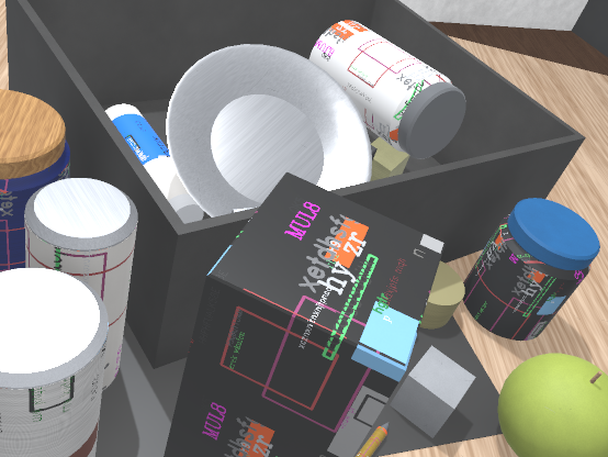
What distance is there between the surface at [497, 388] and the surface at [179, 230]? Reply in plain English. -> I get 28.2 centimeters.
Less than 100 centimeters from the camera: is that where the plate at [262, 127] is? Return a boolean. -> True
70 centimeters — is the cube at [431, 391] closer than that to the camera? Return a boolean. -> True
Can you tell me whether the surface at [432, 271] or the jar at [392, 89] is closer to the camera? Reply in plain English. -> Pretty sure it's the surface at [432, 271].
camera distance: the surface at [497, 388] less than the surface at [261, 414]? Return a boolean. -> False
